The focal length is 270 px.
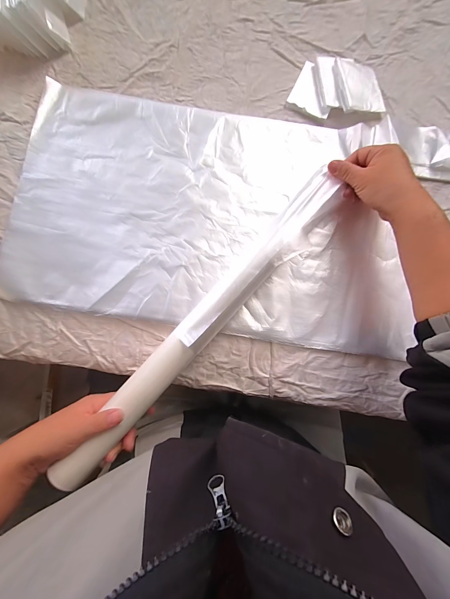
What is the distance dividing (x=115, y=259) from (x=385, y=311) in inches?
13.96

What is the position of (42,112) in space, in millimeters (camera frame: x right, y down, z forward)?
(-246, -252, 362)

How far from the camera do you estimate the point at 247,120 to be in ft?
1.236

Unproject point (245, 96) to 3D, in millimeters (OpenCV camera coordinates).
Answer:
(30, -300, 396)

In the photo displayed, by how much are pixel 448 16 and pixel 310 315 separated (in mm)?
532

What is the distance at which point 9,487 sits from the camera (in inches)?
10.20

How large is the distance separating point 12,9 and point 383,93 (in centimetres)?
50.7

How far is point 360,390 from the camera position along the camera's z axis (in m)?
0.337

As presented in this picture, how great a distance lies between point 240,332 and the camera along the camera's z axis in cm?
33.9

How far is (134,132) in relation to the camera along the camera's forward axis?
374 millimetres

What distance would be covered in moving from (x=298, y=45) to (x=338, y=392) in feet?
1.677

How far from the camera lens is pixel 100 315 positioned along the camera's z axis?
1.096 feet

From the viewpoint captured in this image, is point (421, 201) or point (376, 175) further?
point (376, 175)

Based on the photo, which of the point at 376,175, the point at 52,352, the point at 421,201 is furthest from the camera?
the point at 52,352

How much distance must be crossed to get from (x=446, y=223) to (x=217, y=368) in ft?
0.947

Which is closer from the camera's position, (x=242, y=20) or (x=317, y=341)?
(x=317, y=341)

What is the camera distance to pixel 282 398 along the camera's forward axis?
0.341m

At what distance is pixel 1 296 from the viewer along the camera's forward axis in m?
0.339

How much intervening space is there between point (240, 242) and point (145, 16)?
0.386 meters

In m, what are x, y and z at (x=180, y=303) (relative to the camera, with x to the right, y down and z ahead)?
(-0.056, 0.005, 0.340)

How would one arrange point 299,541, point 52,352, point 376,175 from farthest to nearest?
point 52,352
point 376,175
point 299,541

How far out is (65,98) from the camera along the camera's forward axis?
0.370m

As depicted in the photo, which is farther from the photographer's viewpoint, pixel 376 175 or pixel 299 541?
pixel 376 175
